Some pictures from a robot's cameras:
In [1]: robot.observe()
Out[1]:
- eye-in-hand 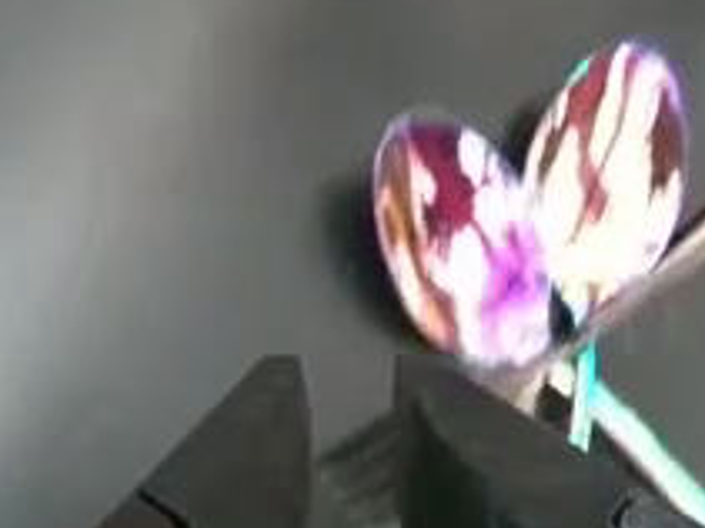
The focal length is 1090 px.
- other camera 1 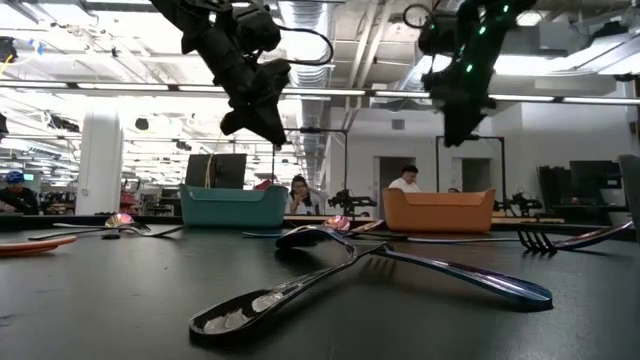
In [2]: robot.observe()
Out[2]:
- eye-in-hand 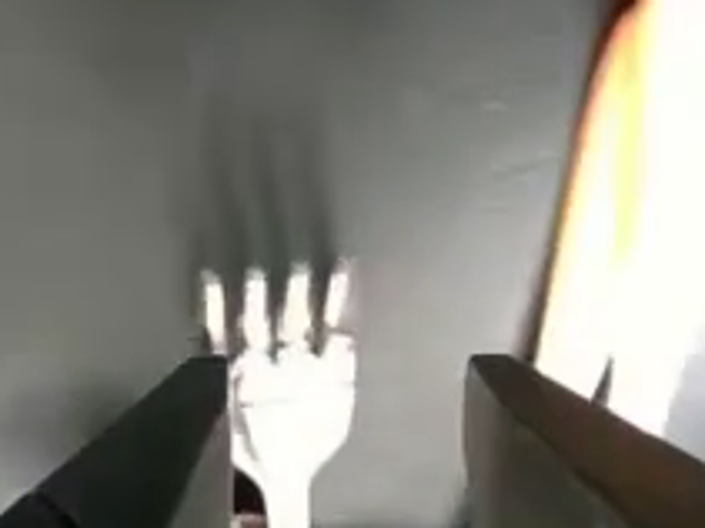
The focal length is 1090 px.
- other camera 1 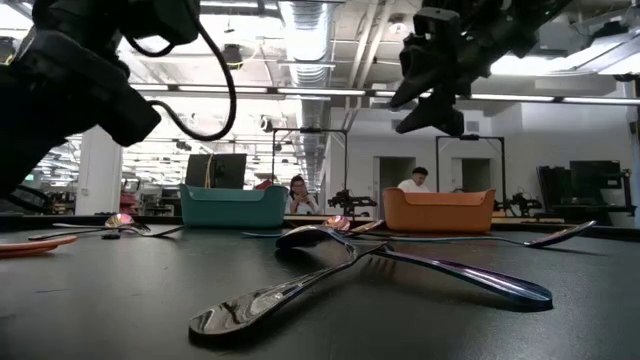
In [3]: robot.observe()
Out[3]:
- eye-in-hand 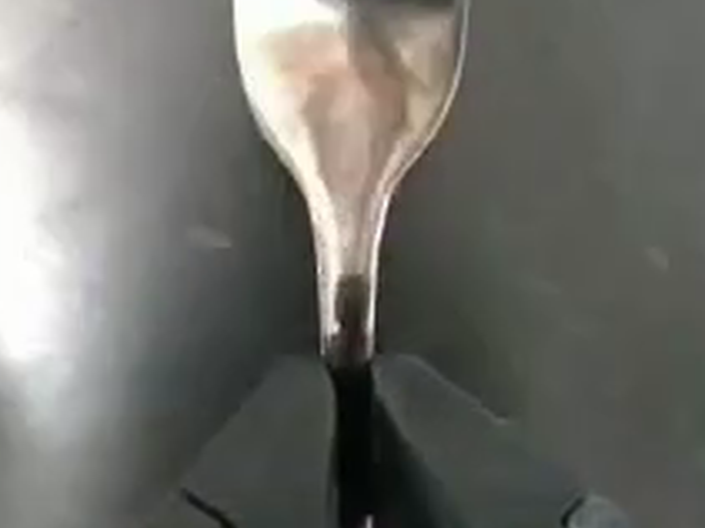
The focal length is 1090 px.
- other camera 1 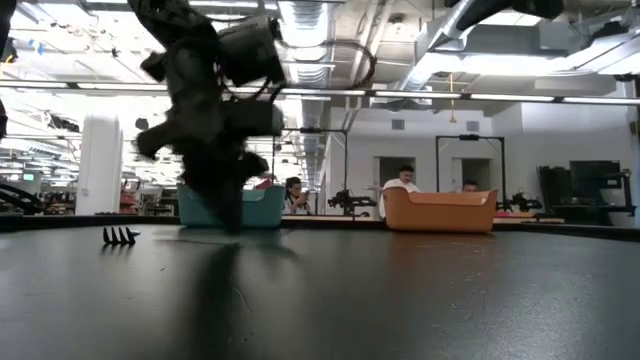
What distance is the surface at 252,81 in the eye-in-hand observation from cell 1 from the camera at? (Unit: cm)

27.1 centimeters

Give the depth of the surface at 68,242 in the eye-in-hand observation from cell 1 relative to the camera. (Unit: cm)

24.8 centimeters

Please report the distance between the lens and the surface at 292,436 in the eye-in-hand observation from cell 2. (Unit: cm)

16.7 centimeters

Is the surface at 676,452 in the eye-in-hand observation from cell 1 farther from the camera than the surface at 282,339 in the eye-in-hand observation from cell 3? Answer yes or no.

Yes

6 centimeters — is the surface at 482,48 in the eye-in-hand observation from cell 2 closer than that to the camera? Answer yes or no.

No

